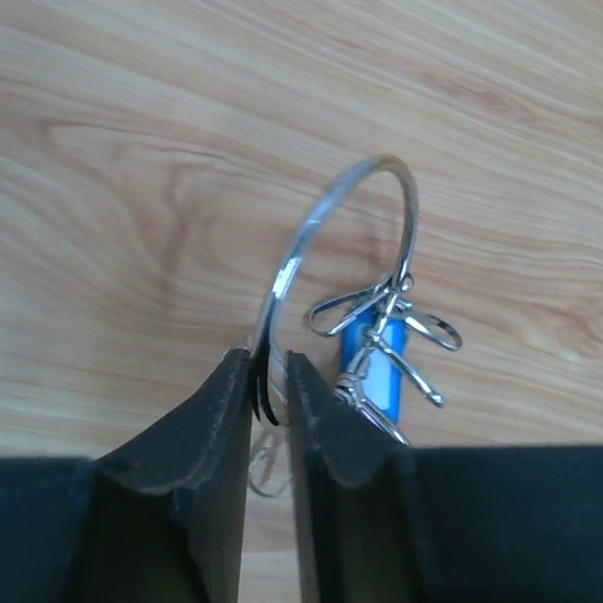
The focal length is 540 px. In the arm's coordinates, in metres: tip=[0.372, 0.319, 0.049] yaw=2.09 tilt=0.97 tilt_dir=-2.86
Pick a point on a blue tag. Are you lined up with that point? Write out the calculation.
Blue tag: at (380, 383)
Going straight down, the gripper lands at: (226, 358)
Error right in the picture ≈ 0.051 m
Error up in the picture ≈ -0.010 m
Picture right, in the arm's axes = (cos(yaw), sin(yaw)) = (cos(2.09), sin(2.09)) = (-0.496, 0.868)
Picture up, in the arm's axes = (-sin(yaw), cos(yaw)) = (-0.868, -0.496)
Move = error right × picture right + error up × picture up = 0.051 × (-0.496, 0.868) + (-0.010) × (-0.868, -0.496) = (-0.017, 0.049) m
New position = tip + move = (0.372, 0.319) + (-0.017, 0.049) = (0.355, 0.368) m
Distance to move = √((-0.017)² + 0.049²) = 0.052 m
Lined up (within 0.02 m)? 0.052 ≥ 0.02, so no
